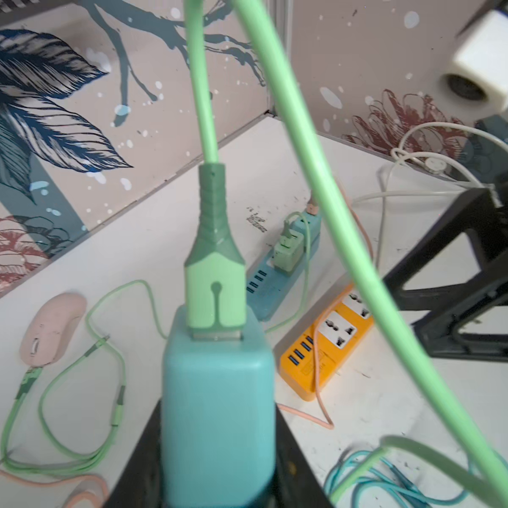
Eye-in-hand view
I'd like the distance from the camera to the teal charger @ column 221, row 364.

5.9 centimetres.

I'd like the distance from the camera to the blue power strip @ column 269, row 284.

39.1 centimetres.

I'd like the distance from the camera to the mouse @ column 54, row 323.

39.7 centimetres.

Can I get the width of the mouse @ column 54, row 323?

5.6 centimetres.

